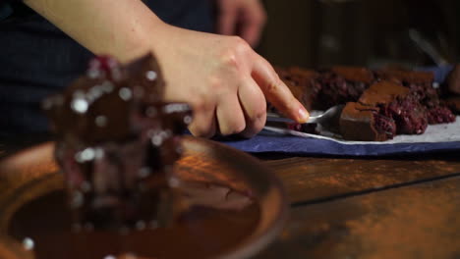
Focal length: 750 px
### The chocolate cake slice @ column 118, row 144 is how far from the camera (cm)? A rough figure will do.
46 cm.

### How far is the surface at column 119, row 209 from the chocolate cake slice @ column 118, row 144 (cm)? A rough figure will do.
4 cm.

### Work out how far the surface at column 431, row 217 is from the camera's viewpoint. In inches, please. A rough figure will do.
21 in.

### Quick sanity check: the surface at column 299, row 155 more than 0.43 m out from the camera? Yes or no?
Yes.

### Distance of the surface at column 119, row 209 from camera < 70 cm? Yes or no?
Yes.

